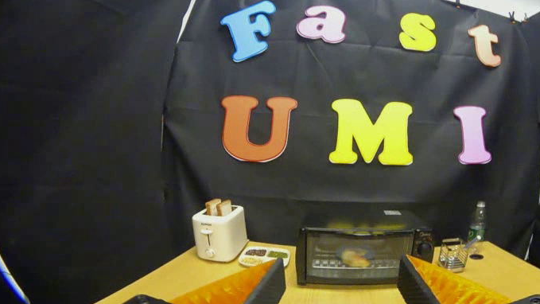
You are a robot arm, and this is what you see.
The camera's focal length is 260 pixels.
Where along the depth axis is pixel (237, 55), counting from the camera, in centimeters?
~103.8 cm
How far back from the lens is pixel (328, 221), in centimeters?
~59.8 cm
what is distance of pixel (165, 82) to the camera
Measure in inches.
~38.0 in
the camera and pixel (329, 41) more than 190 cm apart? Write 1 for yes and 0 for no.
0
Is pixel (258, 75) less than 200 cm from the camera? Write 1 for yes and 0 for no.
1
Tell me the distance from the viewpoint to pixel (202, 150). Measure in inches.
~39.8 in
